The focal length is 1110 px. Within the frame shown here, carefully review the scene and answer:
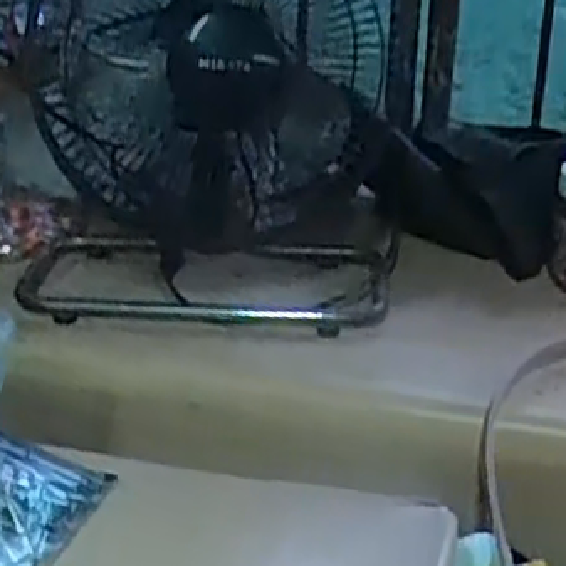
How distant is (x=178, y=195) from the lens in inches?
34.87

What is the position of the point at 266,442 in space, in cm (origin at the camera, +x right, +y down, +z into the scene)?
(-1.2, 11.1, 76.6)

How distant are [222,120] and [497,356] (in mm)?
261

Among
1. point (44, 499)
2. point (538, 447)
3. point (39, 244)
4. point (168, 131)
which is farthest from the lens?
point (39, 244)

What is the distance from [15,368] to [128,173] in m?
0.176

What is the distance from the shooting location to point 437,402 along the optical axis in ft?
2.503

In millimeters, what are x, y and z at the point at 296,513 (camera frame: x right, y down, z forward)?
(7, 124, 596)

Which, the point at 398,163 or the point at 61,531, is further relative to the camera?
the point at 398,163

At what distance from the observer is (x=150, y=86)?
79.6cm

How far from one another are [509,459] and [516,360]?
3.29 inches

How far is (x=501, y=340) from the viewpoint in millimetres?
827

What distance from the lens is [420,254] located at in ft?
3.193

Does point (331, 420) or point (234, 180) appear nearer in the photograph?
point (331, 420)

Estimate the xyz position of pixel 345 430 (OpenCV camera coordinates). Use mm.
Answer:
(42, 102, 764)

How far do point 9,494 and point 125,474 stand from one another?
10.2 cm

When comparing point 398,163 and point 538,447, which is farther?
point 398,163

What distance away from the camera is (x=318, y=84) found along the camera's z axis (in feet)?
2.705

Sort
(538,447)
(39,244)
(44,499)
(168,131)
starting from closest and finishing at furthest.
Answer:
(44,499), (538,447), (168,131), (39,244)

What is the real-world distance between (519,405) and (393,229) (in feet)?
0.835

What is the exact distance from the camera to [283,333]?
0.833 m

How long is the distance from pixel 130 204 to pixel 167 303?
9.3 cm

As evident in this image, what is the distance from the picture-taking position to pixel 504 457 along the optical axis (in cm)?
74.3

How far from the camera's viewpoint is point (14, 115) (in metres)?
0.940
